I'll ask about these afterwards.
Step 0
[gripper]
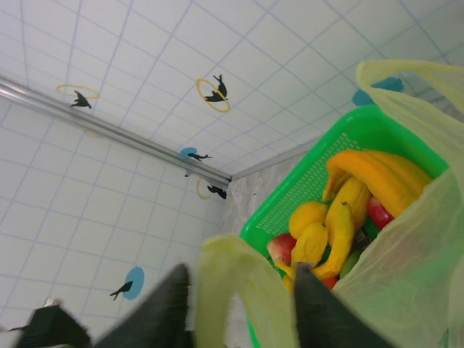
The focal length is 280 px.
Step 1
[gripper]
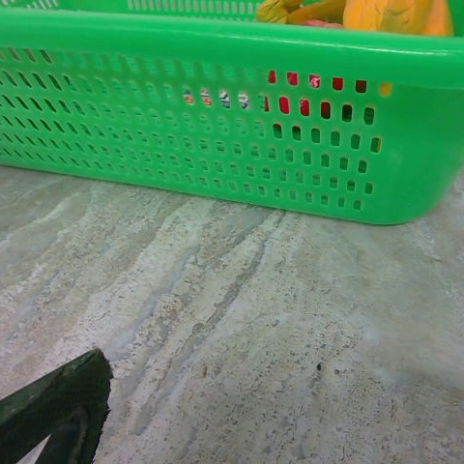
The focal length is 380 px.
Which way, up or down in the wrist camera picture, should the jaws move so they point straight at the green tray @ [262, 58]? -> up
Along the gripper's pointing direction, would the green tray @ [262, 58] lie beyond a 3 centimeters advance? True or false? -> true
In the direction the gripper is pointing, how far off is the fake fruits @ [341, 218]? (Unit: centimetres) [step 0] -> about 27.1 centimeters
